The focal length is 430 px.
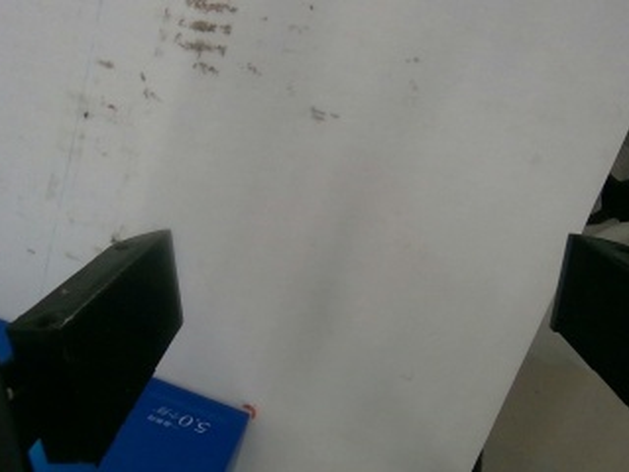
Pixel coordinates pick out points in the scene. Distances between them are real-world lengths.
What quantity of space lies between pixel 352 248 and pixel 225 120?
10.4cm

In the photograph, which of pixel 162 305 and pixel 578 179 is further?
pixel 578 179

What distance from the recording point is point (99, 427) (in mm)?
72

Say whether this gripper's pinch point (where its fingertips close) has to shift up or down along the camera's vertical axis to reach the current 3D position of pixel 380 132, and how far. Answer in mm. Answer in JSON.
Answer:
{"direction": "up", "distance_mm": 65}

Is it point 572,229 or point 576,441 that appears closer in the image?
point 572,229

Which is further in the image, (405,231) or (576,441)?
(576,441)

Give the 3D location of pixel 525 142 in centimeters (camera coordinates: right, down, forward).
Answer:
(11.6, -5.1, 23.1)

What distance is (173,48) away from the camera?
0.790 feet

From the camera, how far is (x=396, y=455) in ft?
0.880

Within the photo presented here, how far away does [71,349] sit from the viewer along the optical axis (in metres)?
0.064

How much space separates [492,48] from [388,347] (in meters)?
0.178

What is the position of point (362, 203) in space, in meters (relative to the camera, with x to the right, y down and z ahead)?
(0.028, -0.019, 0.244)

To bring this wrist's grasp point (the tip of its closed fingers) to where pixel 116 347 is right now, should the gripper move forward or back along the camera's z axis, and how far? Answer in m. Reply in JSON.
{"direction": "back", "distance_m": 0.037}

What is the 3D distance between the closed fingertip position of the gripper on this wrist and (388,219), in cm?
13.6

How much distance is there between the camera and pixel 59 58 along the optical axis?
24.8cm

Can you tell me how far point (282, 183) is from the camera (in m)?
0.247

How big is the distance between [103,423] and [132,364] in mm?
12

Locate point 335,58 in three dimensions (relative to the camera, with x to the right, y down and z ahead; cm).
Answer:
(1.1, -9.7, 23.3)

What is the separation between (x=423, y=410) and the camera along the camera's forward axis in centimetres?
26.2

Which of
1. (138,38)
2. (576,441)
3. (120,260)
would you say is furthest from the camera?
(576,441)

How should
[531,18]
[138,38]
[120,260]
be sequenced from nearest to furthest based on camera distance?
[120,260], [531,18], [138,38]

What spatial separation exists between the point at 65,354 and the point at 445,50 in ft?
0.749

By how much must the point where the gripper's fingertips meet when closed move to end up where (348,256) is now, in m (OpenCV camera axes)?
(0.008, 0.004, 0.137)

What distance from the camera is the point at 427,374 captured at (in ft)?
0.845

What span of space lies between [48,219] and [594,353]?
0.288 metres

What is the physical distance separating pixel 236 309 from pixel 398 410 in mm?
118

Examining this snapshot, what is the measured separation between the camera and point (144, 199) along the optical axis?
0.257 metres
